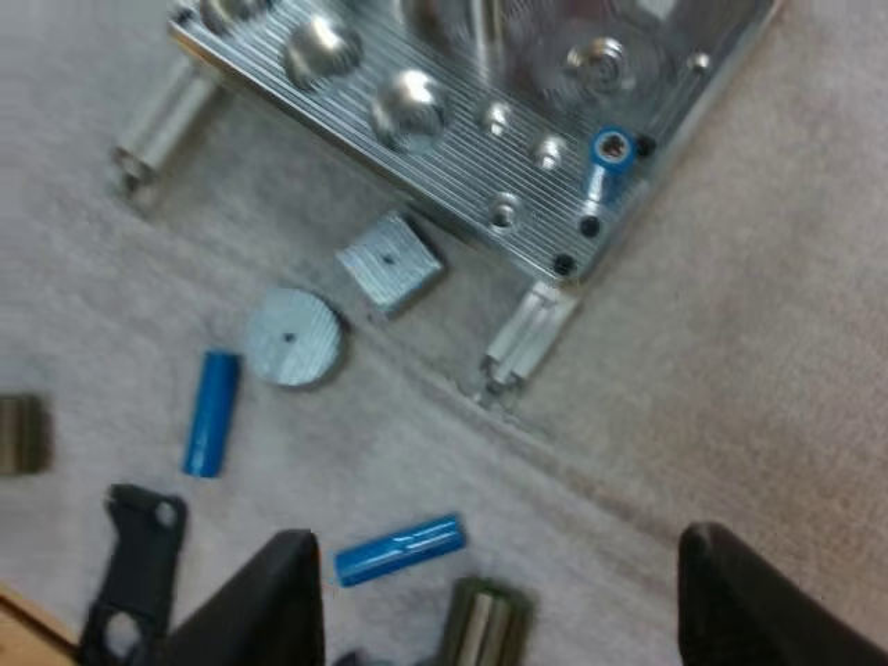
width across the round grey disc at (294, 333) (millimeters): 49
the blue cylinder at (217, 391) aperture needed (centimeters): 1.9
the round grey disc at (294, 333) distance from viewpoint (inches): 16.8
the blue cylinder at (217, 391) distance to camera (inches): 17.3
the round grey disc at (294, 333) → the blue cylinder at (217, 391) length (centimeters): 5.3
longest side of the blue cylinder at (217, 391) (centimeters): 6.5
